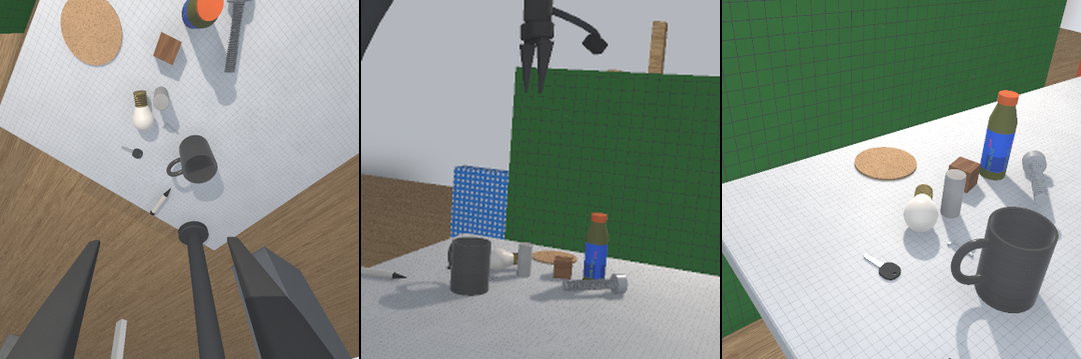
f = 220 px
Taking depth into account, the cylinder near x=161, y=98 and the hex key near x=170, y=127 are 9.9 cm apart.
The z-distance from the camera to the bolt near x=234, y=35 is 36.6 cm.
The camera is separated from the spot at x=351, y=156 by 55.5 cm.
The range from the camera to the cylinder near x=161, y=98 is 37.6 cm.
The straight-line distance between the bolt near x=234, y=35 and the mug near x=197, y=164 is 25.4 cm.
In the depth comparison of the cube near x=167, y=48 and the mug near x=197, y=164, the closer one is the cube.
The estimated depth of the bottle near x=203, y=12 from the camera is 25.5 cm.
